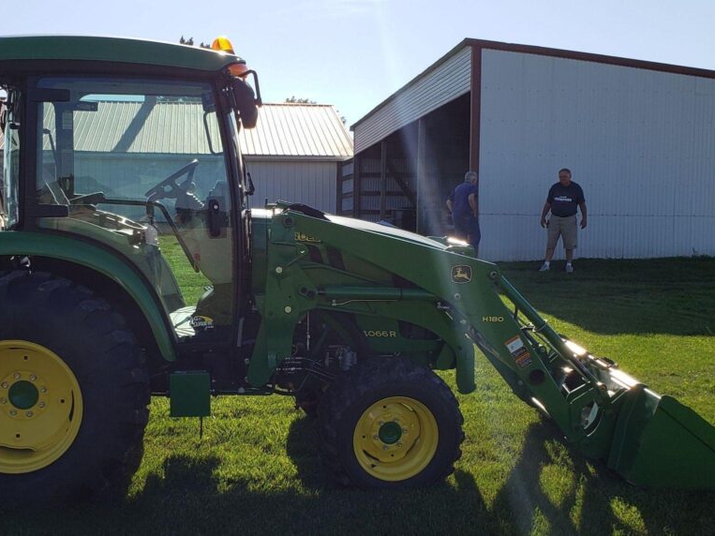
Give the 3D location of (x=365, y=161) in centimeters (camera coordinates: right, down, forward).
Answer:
(26, -334, 2116)

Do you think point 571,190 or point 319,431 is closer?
point 319,431

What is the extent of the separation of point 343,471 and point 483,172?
10.2 metres

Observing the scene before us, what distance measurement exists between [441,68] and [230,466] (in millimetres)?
11538

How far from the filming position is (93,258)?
3.18 m

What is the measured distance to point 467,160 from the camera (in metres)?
20.3

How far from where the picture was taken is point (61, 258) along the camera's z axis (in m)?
3.14

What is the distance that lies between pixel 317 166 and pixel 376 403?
19.4 meters

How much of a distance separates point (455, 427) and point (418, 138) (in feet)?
48.6

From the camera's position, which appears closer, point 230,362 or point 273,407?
point 230,362

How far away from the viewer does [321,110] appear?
25765mm

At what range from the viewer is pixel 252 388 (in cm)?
366

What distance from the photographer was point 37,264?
11.1 feet

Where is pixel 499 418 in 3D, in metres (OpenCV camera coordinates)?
(0.98, 1.04, 4.68)

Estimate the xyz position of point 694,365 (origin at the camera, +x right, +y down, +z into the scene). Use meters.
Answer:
(2.96, 0.86, 6.01)

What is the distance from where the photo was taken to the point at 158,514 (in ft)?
10.5

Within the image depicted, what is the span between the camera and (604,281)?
1104 centimetres

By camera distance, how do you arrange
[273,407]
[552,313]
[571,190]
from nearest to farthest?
[273,407] < [552,313] < [571,190]

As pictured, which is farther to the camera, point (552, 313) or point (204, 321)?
point (552, 313)

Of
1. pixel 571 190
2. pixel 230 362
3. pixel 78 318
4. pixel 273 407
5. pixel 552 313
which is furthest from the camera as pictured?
pixel 571 190

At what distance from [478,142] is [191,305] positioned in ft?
32.0

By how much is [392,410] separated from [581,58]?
11503 mm

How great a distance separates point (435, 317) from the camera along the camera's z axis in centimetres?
373
